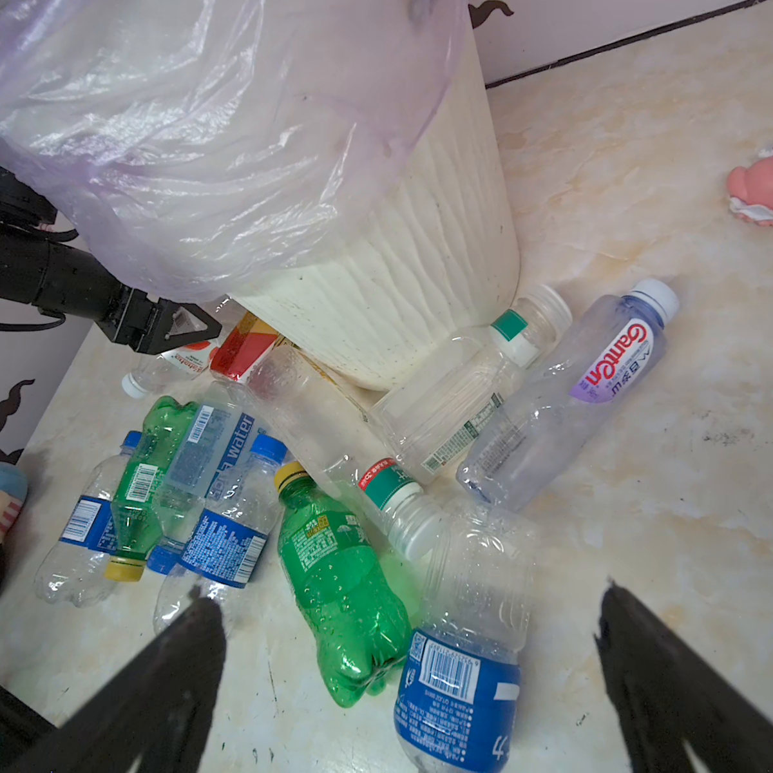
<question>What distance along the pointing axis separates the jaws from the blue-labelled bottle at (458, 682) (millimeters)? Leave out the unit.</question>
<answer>72</answer>
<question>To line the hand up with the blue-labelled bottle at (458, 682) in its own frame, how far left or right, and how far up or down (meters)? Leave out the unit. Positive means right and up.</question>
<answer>+0.023, -0.148</answer>
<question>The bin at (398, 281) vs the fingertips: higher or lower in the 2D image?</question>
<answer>higher</answer>
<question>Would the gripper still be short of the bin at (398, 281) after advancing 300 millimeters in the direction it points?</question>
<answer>no</answer>
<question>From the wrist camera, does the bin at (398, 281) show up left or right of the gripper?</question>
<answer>left</answer>
